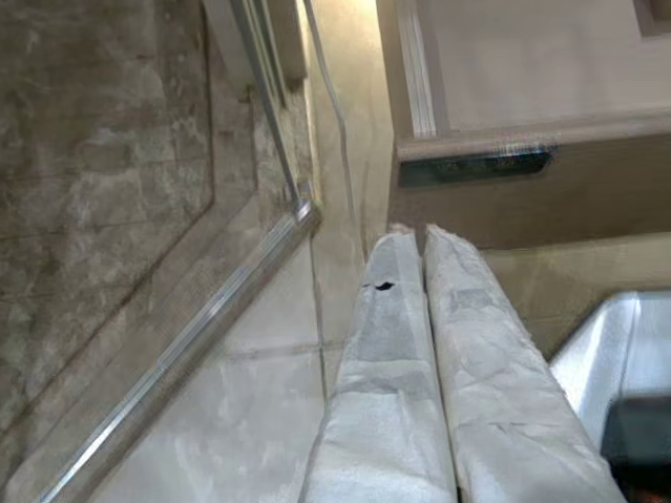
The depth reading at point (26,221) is 86.7 cm.
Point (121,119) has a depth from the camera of 91.7 cm.
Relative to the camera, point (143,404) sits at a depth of 77.5 cm.
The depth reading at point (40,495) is 75.2 cm.
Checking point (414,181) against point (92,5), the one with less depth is point (414,181).
